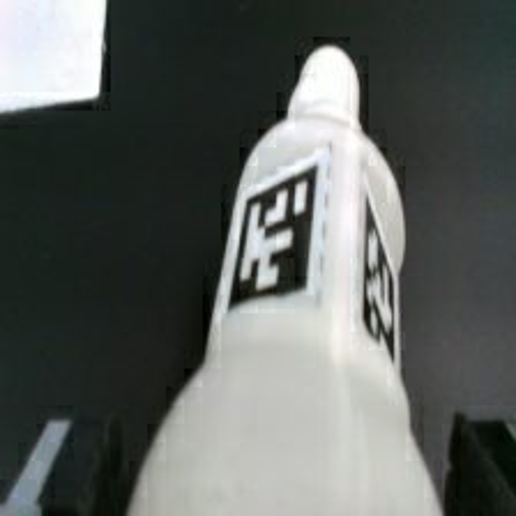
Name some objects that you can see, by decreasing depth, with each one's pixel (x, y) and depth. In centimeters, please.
white paper sheet: [49, 49]; 15.2 cm
white plastic bottle: [298, 401]; 5.4 cm

